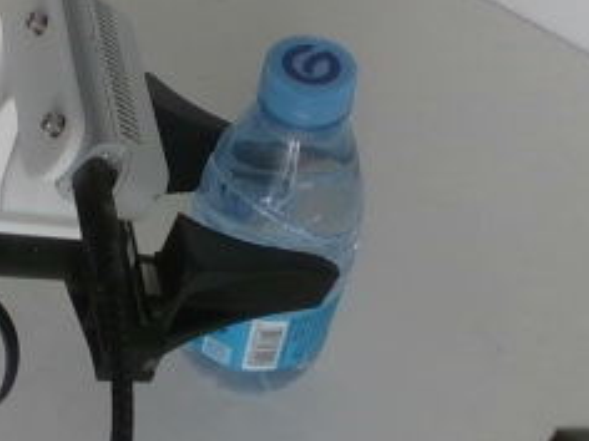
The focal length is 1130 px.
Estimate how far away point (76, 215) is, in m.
0.339
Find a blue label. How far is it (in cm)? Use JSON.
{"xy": [273, 342], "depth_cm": 44.3}
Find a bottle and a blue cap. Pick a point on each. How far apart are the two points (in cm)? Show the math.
Bottle: pixel (278, 198), depth ≈ 39.7 cm
Blue cap: pixel (313, 68), depth ≈ 37.9 cm
Offset in the image plane ≈ 4.5 cm
Depth offset = 39.7 - 37.9 = 1.8 cm
Total distance = √(offset in the image plane² + depth offset²) = √(4.5² + 1.8²) = 4.8 cm
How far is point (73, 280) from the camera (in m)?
0.375
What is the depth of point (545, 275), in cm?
53.3
